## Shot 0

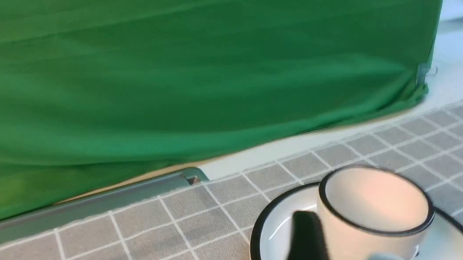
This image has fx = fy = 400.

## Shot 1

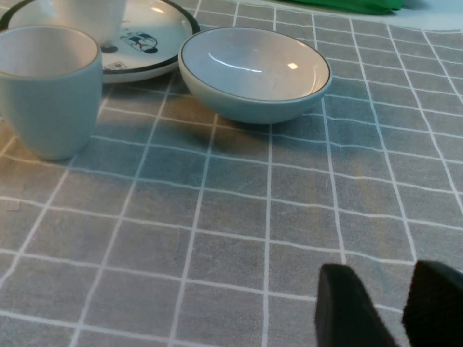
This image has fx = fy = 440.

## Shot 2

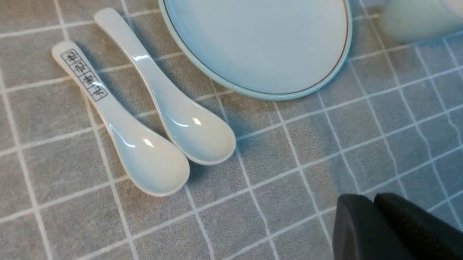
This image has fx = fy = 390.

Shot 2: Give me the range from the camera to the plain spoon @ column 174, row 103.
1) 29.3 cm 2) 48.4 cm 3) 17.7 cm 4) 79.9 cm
1
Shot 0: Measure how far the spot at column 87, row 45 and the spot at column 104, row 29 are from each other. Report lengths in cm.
2.1 cm
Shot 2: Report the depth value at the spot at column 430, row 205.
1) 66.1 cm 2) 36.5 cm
2
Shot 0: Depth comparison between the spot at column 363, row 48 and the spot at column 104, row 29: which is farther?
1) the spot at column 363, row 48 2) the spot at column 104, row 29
1
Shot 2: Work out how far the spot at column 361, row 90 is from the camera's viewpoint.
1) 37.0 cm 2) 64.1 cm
1
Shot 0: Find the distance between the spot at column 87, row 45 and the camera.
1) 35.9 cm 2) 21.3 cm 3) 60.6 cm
1
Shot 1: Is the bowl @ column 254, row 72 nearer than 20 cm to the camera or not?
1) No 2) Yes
1
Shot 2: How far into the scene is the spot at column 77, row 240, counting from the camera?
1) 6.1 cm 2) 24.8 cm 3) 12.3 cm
2
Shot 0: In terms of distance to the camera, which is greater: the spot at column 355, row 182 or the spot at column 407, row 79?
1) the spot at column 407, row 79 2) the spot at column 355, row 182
1
